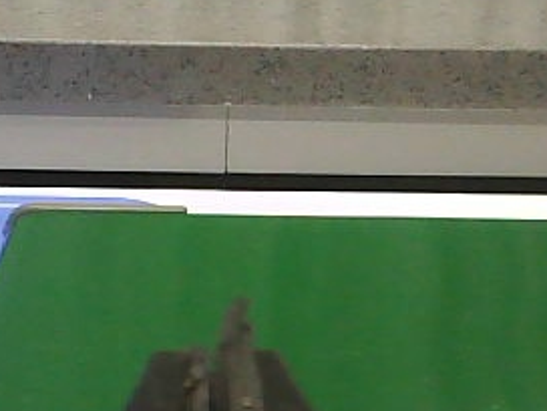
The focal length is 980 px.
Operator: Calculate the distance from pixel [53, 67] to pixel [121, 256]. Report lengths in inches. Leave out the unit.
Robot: 8.8
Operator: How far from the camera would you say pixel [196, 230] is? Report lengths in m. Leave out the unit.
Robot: 0.421
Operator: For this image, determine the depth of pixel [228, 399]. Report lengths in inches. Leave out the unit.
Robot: 4.2
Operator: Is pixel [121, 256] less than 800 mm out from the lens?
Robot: yep
